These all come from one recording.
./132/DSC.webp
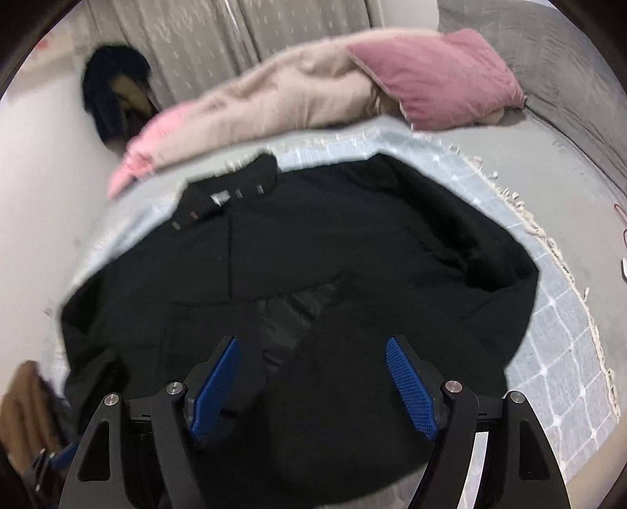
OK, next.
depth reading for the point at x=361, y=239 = 31.1 cm.
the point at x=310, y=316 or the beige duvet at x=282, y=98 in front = The point at x=310, y=316.
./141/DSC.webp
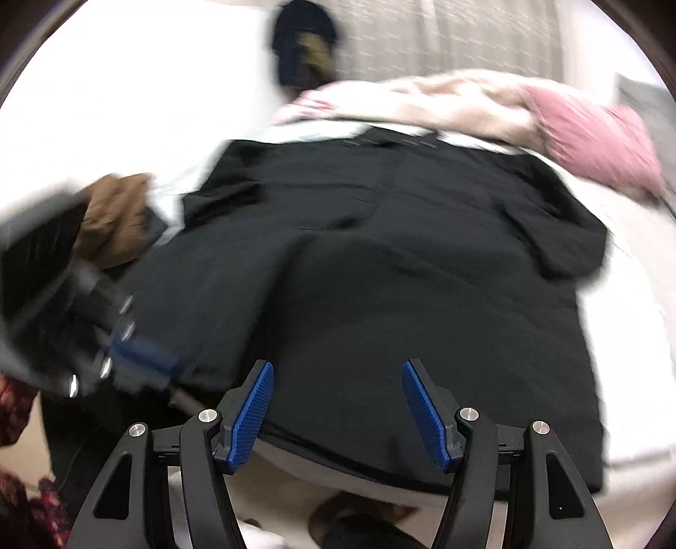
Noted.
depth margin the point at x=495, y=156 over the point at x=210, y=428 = 37.3 cm.
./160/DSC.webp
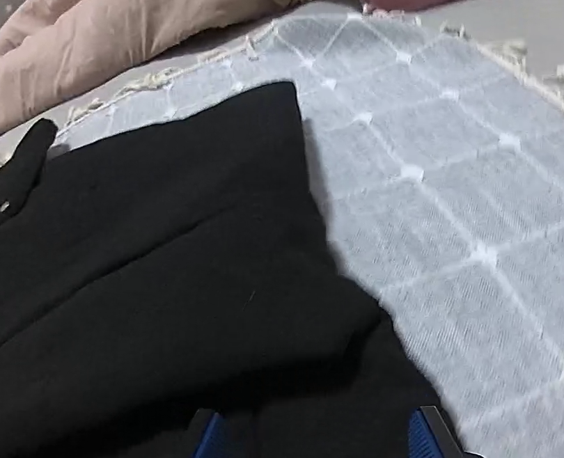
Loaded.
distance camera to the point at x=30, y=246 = 24.4 cm.
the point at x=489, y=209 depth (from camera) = 21.4 cm.
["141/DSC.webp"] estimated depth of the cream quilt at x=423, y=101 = 73.3 cm.
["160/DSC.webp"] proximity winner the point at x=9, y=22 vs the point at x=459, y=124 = The point at x=459, y=124.
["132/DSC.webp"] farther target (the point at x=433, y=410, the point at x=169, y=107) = The point at x=169, y=107.
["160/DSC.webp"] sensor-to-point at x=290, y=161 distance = 21.0 cm.
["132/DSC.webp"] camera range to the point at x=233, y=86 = 67.6 cm.
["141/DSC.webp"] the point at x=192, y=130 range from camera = 125.1 cm.
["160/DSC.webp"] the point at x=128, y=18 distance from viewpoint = 54.6 cm.
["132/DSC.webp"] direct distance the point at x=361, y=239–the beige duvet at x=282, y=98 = 56.1 cm.
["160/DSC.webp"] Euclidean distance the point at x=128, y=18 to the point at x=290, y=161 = 49.4 cm.
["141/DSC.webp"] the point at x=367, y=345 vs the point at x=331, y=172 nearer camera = The point at x=367, y=345.
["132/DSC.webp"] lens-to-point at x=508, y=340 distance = 17.8 cm.
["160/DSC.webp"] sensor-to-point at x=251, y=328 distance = 14.8 cm.
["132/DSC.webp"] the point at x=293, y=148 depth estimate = 52.9 cm.
